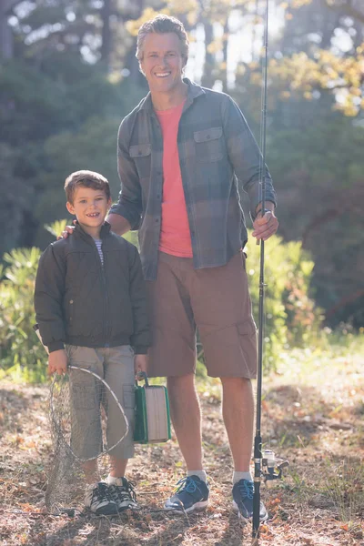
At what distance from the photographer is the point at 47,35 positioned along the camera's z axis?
23125mm

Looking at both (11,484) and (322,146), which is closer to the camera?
(11,484)

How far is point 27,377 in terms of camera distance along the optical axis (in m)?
6.59

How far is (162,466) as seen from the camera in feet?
14.7

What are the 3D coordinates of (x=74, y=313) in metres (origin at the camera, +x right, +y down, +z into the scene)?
(-0.49, 0.18, 3.50)

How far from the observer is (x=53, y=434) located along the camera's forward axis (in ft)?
11.7

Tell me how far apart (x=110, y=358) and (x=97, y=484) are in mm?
583

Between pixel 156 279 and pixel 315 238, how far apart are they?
1292 centimetres

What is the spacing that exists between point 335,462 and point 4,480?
1.89m

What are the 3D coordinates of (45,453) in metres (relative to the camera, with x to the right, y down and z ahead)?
(-0.79, 1.05, 4.50)

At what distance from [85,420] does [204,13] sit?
304 inches

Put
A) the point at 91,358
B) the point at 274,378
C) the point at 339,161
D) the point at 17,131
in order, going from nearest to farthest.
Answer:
1. the point at 91,358
2. the point at 274,378
3. the point at 339,161
4. the point at 17,131

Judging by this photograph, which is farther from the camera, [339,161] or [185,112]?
[339,161]

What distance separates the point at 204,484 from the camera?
144 inches

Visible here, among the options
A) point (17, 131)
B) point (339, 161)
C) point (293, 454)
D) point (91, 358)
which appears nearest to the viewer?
point (91, 358)

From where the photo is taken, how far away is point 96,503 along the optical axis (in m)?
3.50

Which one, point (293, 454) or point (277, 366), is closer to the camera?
point (293, 454)

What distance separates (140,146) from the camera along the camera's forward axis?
3750 mm

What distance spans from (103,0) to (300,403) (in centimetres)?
2004

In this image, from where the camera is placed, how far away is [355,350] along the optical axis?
9.62 m

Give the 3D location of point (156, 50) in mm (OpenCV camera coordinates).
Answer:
(-116, -1029, 3588)

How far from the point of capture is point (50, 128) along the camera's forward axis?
1969cm

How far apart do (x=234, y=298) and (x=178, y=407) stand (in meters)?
0.59
